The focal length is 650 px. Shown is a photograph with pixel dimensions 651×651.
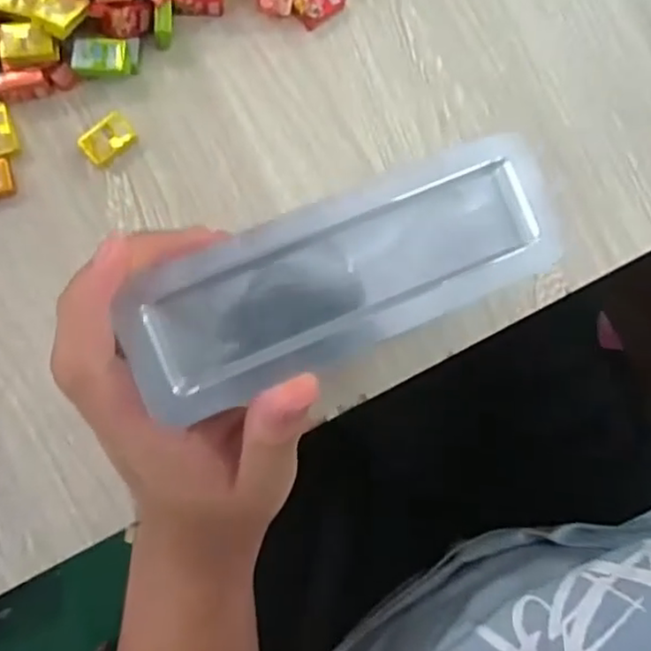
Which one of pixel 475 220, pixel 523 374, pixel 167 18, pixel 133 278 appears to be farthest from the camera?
pixel 523 374

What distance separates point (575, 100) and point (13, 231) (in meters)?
0.30

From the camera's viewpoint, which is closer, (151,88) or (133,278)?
(133,278)

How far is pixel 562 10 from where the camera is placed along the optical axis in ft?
1.14

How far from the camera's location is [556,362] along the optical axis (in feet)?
1.59

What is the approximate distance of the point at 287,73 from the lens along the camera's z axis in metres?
0.34

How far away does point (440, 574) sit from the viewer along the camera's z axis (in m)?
0.46

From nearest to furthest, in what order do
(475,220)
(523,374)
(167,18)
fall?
1. (475,220)
2. (167,18)
3. (523,374)

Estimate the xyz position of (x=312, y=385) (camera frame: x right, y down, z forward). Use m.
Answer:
(-0.004, 0.018, 0.206)

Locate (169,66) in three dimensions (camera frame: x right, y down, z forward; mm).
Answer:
(-84, -139, 339)

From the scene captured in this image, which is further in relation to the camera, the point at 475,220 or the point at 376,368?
the point at 376,368

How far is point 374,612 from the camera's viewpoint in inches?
18.76

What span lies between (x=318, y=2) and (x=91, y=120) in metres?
0.14

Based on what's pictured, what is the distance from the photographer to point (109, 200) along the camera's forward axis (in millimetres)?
332

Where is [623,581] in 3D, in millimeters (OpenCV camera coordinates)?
(150, 128, 338)

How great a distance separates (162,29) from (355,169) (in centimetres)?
12.3

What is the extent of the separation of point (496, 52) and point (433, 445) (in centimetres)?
28.8

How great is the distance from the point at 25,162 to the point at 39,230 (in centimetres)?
3.7

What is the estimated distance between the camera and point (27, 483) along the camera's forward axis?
32.1 centimetres

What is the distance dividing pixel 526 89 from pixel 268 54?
140 millimetres

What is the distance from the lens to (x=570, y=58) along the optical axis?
13.69 inches

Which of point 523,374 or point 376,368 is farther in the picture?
point 523,374

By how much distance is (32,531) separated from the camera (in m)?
0.32
